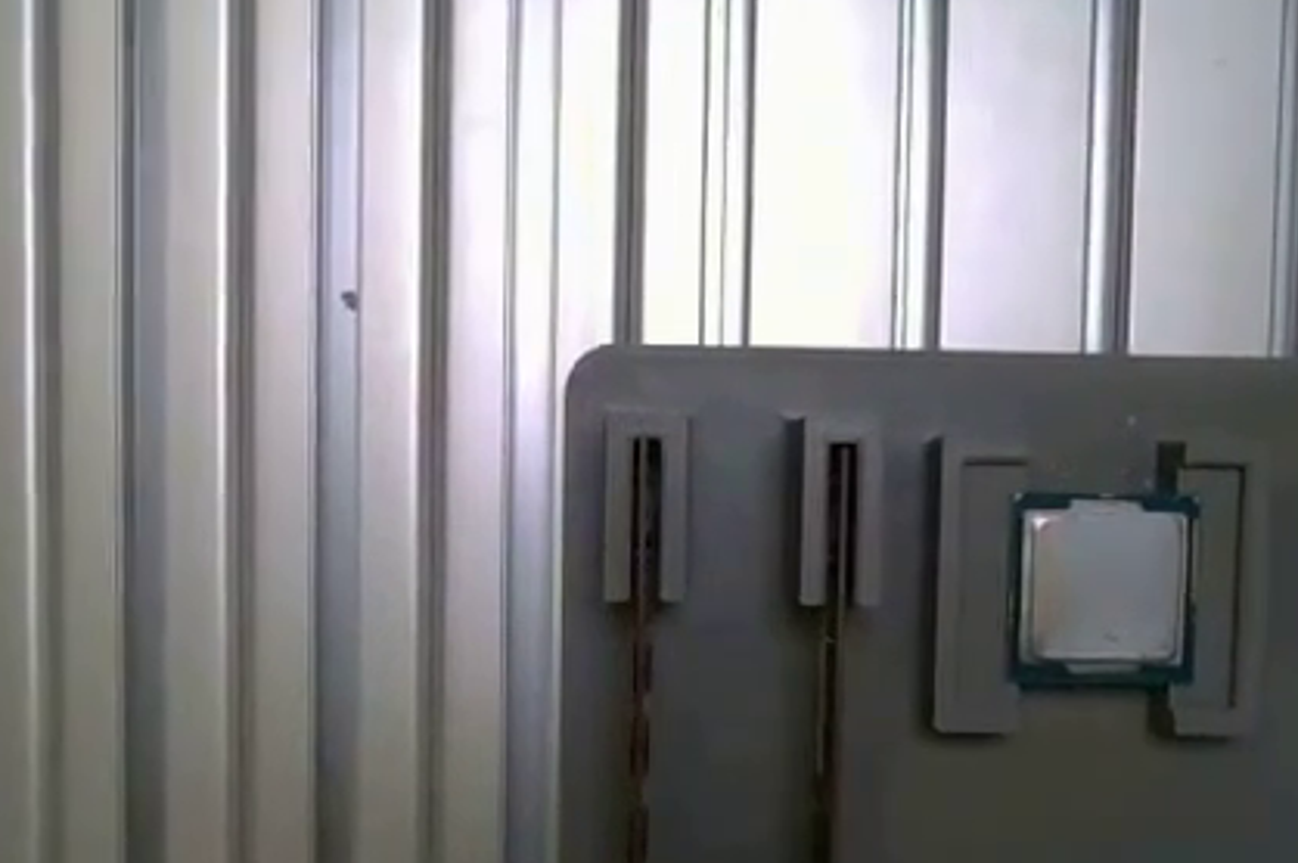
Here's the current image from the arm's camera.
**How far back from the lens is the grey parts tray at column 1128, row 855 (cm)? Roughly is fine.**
25

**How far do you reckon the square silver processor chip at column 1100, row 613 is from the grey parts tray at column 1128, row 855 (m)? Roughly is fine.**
0.05

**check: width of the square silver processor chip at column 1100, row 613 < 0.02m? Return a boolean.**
false

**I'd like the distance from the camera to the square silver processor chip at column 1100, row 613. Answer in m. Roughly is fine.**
0.24

